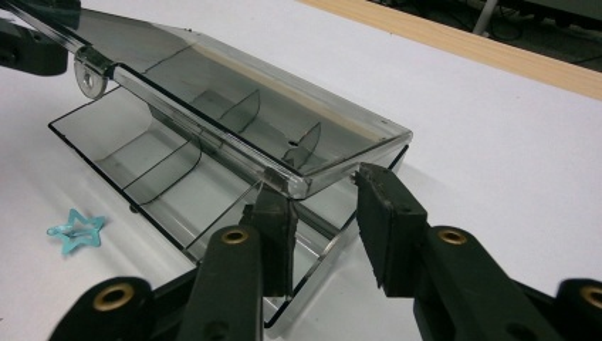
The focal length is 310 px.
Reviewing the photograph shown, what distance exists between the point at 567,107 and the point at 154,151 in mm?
342

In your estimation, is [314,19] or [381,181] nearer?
[381,181]

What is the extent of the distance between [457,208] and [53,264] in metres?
0.252

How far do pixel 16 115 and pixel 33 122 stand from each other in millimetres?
21

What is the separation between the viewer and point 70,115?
0.638ft

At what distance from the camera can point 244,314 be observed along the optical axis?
4.9 cm

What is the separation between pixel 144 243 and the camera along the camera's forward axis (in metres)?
0.187

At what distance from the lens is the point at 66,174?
220mm

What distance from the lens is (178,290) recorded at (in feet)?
0.208

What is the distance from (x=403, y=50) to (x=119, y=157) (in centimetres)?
28.0

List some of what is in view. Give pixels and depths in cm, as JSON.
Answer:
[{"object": "clip", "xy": [77, 230], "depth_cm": 19.0}]

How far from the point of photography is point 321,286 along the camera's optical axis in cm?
17.2

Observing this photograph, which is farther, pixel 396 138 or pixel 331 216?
pixel 331 216

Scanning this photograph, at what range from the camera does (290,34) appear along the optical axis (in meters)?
0.338

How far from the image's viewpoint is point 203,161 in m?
0.225

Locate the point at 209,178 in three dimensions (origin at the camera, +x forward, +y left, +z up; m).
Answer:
(0.217, 0.064, -0.006)

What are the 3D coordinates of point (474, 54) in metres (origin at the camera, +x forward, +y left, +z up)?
(0.354, -0.201, 0.133)

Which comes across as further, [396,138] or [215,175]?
[215,175]
